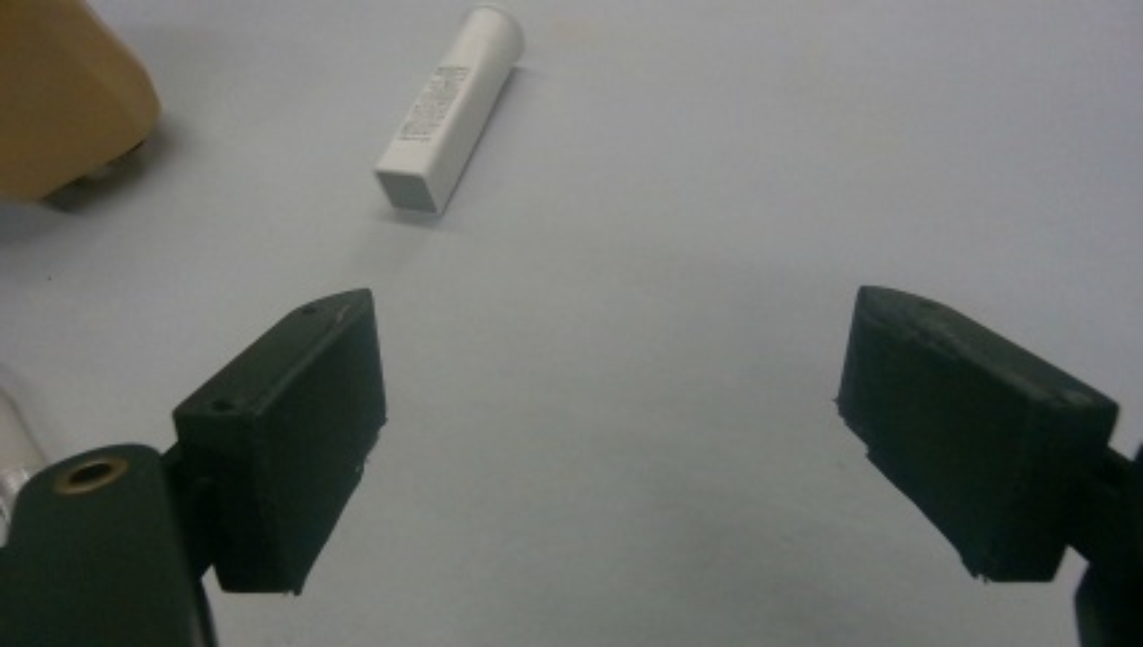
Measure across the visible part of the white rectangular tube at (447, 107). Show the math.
Real size ≈ 2.4 cm
Endpoints: (418, 93), (483, 125)
Size in the image = √((483 − 418)² + (125 − 93)²) = 72 px
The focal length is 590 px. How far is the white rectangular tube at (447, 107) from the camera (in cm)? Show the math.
Depth = focal length × real size / size in the image = 590 × 2.4 / 72 = 19.7 cm
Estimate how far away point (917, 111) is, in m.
0.21
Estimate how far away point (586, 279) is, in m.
0.18
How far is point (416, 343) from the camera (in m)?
0.17
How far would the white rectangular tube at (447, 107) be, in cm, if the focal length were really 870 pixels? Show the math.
Depth = focal length × real size / size in the image = 870 × 2.4 / 72 = 29.0 cm
